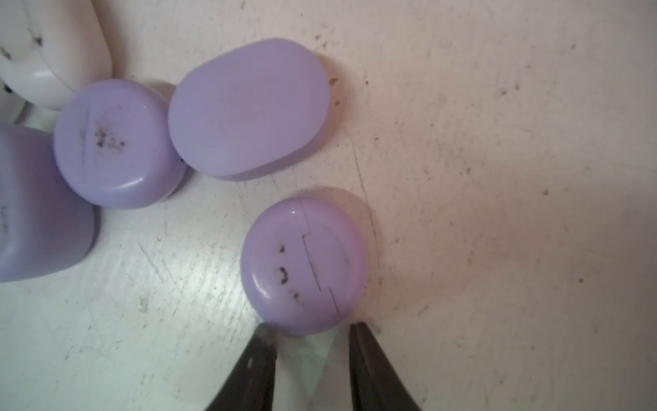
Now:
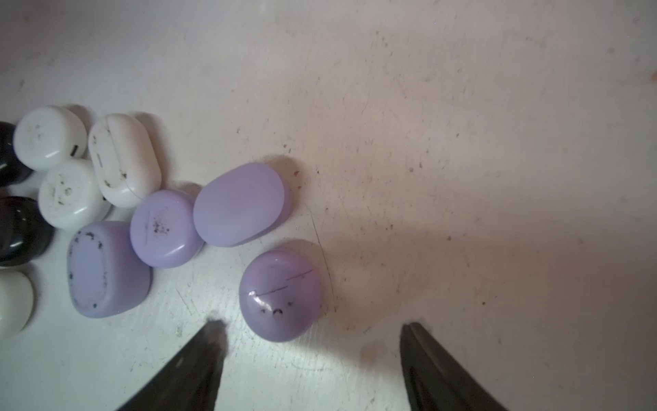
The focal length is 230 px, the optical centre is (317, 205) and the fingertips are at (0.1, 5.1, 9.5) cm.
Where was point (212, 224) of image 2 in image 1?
[200, 136]
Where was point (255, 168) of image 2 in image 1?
[280, 46]
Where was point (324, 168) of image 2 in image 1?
[377, 77]
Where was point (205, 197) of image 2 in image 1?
[190, 89]
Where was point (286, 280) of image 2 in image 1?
[311, 241]
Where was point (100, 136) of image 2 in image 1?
out of view
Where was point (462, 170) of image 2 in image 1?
[573, 98]
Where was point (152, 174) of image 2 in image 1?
[94, 53]
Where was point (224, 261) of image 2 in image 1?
[216, 206]
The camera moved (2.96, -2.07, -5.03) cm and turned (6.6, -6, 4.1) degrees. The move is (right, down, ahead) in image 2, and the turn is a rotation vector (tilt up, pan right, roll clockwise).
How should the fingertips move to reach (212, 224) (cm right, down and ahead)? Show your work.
In image 1: (200, 136)
Lens distortion: small, but non-square pixels can throw off triangulation
Depth by eye ≈ 13.7 cm
Right of the camera = (x − centre x) × depth / focal length = (212 − 317) × 13.7 / 230 = -6.3 cm
Down from the camera = (y − centre y) × depth / focal length = (224 − 205) × 13.7 / 230 = 1.1 cm
Offset = (right, down, depth) − fingertips = (-6.3, 1.1, 13.7) − (0.1, 5.1, 9.5) = (-6.4, -4.0, 4.2) cm
Between the fingers? no
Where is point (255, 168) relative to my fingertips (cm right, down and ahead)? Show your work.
In image 1: (280, 46)
Lens distortion: small
Corrected for the turn = (280, 46) rotated by (-6.6, 6, -4.1) degrees = (297, 86)
Disparity in y = 86 − 168 = -82 px
Pixels from centre = 86 − 205 = -119 px
Depth = (focal length × move down − pixels from centre × move ahead) / disparity = (230 × (-2.07) − (-119) × (-5.03)) / (-82) = (-476.1 − 598.57) / (-82) = -1074.67 / (-82) = 13.1 cm
Right of the camera = (x − centre x) × depth / focal length = (255 − 317) × 13.1 / 230 = -3.5 cm
Down from the camera = (y − centre y) × depth / focal length = (168 − 205) × 13.1 / 230 = -2.1 cm
Offset = (right, down, depth) − fingertips = (-3.5, -2.1, 13.1) − (0.1, 5.1, 9.5) = (-3.6, -7.2, 3.6) cm
Between the fingers? no
